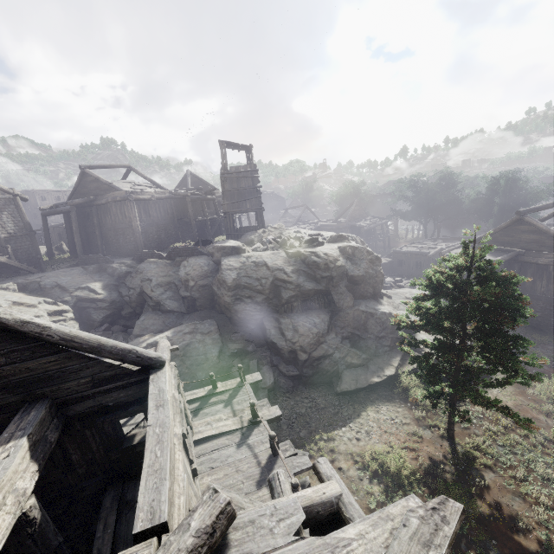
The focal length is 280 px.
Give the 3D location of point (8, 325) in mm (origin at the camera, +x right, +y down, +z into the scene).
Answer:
(-5439, 972, 5605)

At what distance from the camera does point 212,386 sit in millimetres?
10766

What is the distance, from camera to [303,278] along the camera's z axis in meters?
16.8

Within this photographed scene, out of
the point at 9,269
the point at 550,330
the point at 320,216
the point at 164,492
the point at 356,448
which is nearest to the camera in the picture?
the point at 164,492

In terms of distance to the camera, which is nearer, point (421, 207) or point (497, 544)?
point (497, 544)

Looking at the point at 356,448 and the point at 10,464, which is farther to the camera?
the point at 356,448

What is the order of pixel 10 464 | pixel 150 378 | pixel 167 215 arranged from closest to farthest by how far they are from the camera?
pixel 10 464, pixel 150 378, pixel 167 215

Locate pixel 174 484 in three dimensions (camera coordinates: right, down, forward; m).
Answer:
(-1.62, 3.28, 4.38)

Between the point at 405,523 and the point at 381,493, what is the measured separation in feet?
24.4

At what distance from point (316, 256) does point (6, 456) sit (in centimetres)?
1468

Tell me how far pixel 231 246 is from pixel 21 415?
13888 millimetres

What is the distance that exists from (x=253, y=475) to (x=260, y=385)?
7014 millimetres

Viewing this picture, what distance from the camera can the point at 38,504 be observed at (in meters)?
4.97

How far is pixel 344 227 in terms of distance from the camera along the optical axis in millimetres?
40344

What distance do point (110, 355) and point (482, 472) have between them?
41.4ft

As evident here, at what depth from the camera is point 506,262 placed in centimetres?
2067

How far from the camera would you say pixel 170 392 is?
20.8 ft

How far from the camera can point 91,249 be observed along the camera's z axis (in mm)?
27750

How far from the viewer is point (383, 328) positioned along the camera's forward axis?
53.1ft

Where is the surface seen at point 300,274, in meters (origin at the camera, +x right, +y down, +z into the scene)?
(1.46, -0.13, 16.95)

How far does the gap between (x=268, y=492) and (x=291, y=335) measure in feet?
27.7

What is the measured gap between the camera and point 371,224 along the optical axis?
4159cm

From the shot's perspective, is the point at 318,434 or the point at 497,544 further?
the point at 318,434
